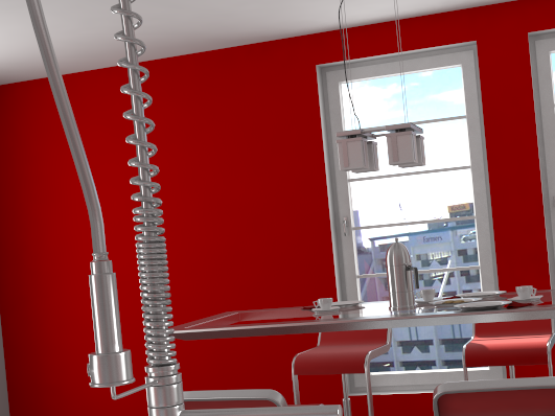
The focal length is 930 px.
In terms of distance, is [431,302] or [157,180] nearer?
[431,302]

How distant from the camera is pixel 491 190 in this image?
5.56 metres

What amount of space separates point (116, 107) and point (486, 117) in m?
2.47

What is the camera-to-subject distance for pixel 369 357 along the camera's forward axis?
14.6 ft

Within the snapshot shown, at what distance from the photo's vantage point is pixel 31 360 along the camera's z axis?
6541mm

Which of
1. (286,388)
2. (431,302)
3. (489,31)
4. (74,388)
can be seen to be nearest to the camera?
(431,302)

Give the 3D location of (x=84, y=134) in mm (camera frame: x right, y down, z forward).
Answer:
(-1331, -505, 6414)

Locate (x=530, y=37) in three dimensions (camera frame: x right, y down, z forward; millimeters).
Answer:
(1521, -1025, 5618)

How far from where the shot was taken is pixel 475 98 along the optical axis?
18.7ft

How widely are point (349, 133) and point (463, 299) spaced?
0.82 metres

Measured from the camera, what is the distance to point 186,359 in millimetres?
6169

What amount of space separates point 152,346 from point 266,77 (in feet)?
16.6

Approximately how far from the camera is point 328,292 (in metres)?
5.86

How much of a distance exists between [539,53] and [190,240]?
2498 millimetres

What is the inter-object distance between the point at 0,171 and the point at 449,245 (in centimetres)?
320

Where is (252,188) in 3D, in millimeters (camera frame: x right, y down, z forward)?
(-163, -124, 6028)

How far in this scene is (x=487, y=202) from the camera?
5.69 meters

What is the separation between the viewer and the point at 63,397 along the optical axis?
646 centimetres

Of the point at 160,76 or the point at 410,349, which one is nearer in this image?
the point at 410,349

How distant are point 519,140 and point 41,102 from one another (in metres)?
3.27

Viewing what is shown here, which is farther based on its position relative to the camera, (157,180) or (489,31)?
(157,180)

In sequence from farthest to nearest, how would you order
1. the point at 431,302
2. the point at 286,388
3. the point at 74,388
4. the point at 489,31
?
the point at 74,388 > the point at 286,388 > the point at 489,31 > the point at 431,302

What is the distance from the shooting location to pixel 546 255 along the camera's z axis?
5.46m
